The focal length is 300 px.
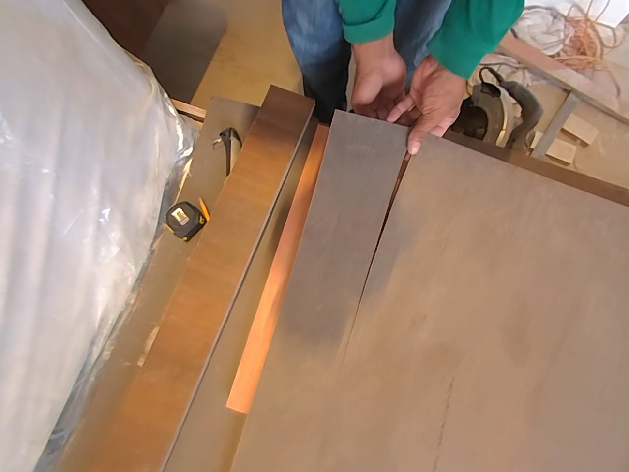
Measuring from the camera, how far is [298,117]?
1.967ft

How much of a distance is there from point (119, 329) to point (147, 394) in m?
0.136

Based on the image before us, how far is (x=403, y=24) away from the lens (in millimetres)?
502

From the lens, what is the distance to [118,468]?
1.559 ft

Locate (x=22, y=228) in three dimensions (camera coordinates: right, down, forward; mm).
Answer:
(-393, -10, 404)

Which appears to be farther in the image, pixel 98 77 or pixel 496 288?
pixel 496 288

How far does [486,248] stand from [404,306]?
17.7 cm

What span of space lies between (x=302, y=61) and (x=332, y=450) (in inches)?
29.72

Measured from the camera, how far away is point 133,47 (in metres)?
0.639

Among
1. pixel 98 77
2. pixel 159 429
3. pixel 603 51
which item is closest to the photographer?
pixel 98 77

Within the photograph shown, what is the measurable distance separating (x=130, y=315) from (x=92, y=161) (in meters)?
0.281

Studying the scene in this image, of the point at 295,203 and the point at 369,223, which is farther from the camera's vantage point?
the point at 295,203

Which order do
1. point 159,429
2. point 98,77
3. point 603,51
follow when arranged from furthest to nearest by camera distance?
point 603,51 → point 159,429 → point 98,77

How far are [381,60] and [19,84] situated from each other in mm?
483

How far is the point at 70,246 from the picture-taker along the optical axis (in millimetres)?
463

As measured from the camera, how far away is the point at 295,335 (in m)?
0.522

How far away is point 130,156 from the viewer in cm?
51.8

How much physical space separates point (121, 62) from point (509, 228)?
0.705m

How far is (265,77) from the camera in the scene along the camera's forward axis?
1007 millimetres

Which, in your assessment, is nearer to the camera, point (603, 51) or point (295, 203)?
point (295, 203)

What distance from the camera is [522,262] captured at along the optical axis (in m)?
0.526

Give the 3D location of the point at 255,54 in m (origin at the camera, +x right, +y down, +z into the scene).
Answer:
(-0.203, -0.621, 1.024)

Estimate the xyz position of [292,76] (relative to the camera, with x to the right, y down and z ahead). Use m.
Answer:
(-0.074, -0.535, 1.005)
